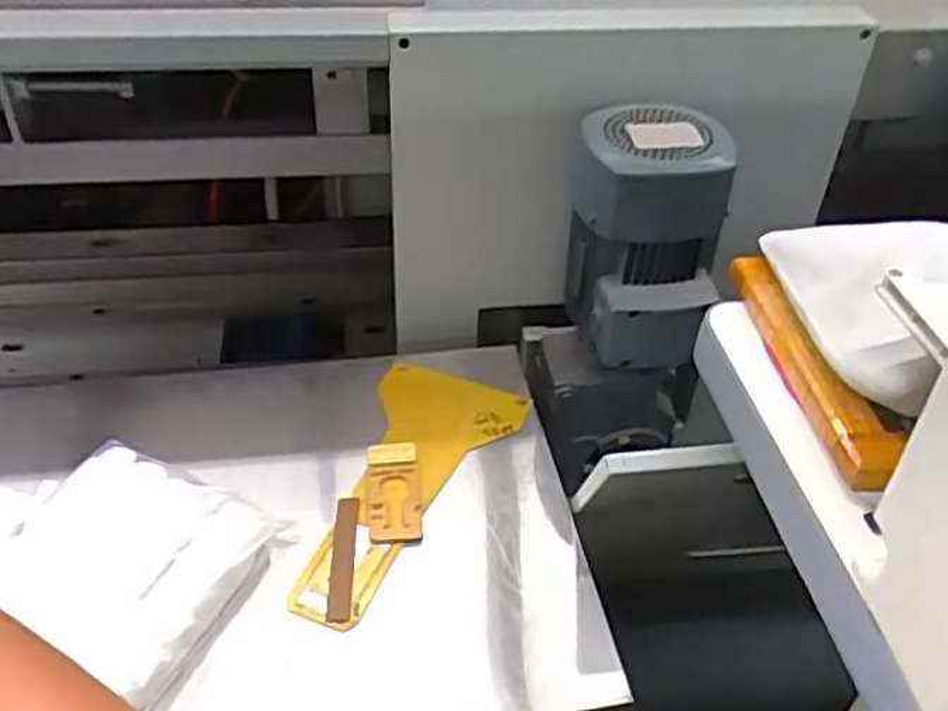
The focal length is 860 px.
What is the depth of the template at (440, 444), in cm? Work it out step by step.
Opposite edges: (458, 376), (349, 629)
Physical size ≈ 27.5 cm
Size in the image = √((458 - 349)² + (629 - 376)²) = 275 px
Depth = focal length · physical size / size in the image = 860 · 27.5 / 275 = 86.0 cm
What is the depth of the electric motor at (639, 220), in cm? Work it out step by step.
Opposite edges: (661, 102), (631, 369)
Physical size ≈ 28.0 cm
Size in the image = √((661 - 631)² + (369 - 102)²) = 269 px
Depth = focal length · physical size / size in the image = 860 · 28.0 / 269 = 89.5 cm
